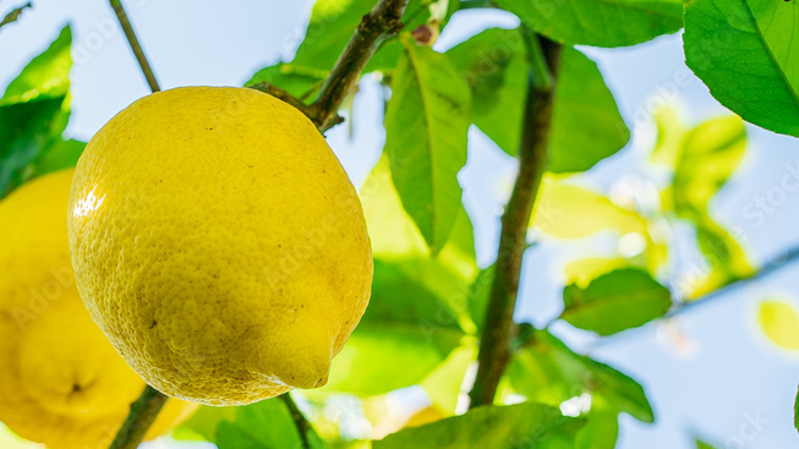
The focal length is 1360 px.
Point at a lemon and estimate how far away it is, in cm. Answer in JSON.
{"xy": [218, 244], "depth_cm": 30.4}
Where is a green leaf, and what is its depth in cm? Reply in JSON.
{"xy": [427, 138], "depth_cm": 39.8}
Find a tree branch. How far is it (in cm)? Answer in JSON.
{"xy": [507, 264], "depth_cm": 46.5}
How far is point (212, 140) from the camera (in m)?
0.315
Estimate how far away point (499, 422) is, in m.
0.372
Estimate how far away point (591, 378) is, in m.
0.478
